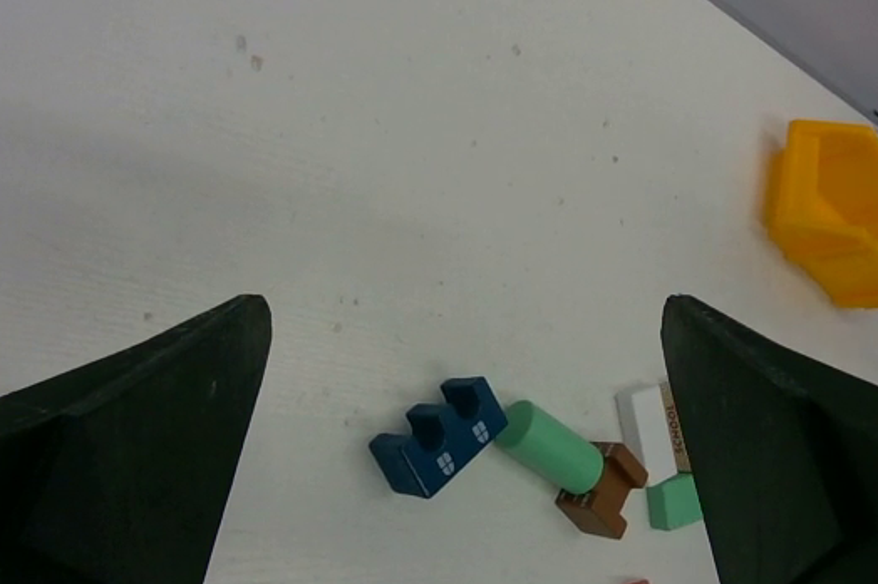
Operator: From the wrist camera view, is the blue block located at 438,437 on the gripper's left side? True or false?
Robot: True
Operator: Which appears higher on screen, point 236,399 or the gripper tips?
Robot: The gripper tips
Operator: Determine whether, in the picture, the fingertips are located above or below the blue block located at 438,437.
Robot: Above
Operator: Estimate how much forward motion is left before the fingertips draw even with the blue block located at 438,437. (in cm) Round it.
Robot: About 5cm
